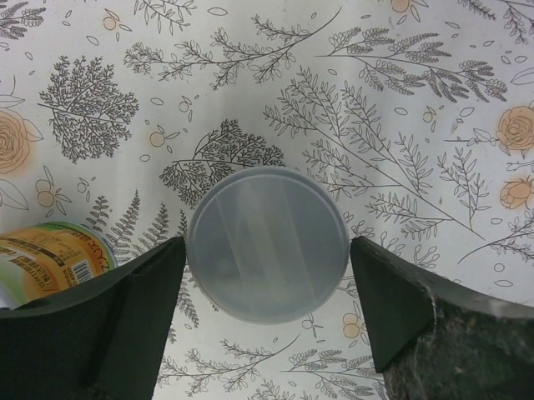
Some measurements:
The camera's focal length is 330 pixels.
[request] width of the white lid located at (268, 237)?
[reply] It measures about 2.6 inches.
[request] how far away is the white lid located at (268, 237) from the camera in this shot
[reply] Estimated at 5.3 inches.
